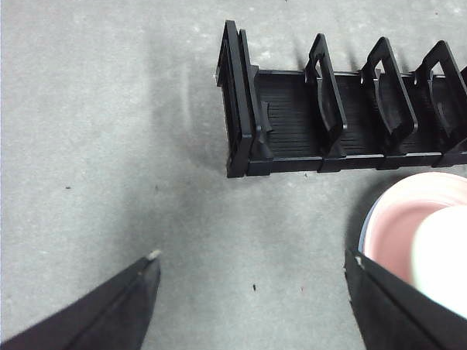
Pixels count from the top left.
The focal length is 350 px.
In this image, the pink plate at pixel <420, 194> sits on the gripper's right.
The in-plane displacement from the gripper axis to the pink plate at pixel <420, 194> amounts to 7 inches to the right and 3 inches down.
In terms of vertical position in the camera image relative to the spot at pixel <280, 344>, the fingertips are further up.
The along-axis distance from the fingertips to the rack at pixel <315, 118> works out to 10 inches.
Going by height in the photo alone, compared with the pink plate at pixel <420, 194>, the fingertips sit lower.
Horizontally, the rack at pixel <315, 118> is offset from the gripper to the right.
